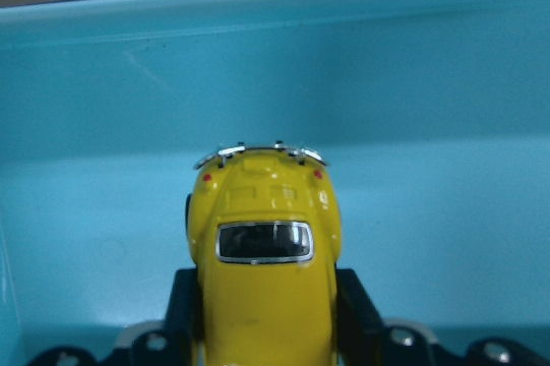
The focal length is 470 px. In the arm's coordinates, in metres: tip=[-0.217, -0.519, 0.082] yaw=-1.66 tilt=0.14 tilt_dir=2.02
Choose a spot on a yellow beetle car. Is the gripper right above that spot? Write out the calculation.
Yellow beetle car: pixel (263, 267)
Spot straight below the gripper: (265, 299)
Offset right in the picture ≈ 0.002 m
Offset up in the picture ≈ 0.025 m
Picture right, in the arm's axes = (cos(yaw), sin(yaw)) = (cos(-1.66), sin(-1.66)) = (-0.089, -0.996)
Picture up, in the arm's axes = (-sin(yaw), cos(yaw)) = (0.996, -0.089)
Move = offset right × picture right + offset up × picture up = 0.002 × (-0.089, -0.996) + 0.025 × (0.996, -0.089) = (0.025, -0.004) m
Goal = tip + move = (-0.217, -0.519) + (0.025, -0.004) = (-0.192, -0.523) m
Distance to move = √(0.025² + (-0.004)²) = 0.025 m
Lined up (within 0.02 m)? 0.025 ≥ 0.02, so no
